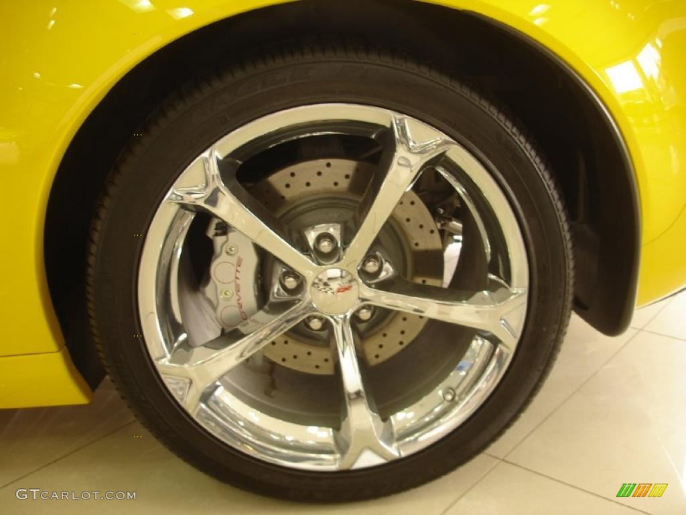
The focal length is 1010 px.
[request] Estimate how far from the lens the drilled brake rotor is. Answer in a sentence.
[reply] The distance from the camera to the drilled brake rotor comes out to 1.53 m.
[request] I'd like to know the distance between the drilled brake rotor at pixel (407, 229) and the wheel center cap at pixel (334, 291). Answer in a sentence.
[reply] A string stretched from the drilled brake rotor at pixel (407, 229) to the wheel center cap at pixel (334, 291) would measure 0.19 m.
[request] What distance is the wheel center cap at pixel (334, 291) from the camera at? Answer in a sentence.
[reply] From the lens, the wheel center cap at pixel (334, 291) is about 1.40 m away.
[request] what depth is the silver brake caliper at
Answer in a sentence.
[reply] From the look of it, the silver brake caliper is 1.49 m from the camera.
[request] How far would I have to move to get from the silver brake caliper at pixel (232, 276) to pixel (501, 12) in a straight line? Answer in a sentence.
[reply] The 3D distance between the silver brake caliper at pixel (232, 276) and pixel (501, 12) comes to 0.54 m.
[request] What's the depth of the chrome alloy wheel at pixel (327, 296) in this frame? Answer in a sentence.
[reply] From the viewpoint of this photo, the chrome alloy wheel at pixel (327, 296) is 1.40 m away.
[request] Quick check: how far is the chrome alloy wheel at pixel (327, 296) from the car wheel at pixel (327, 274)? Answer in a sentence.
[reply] The segment joining the chrome alloy wheel at pixel (327, 296) and the car wheel at pixel (327, 274) has a length of 0.03 m.
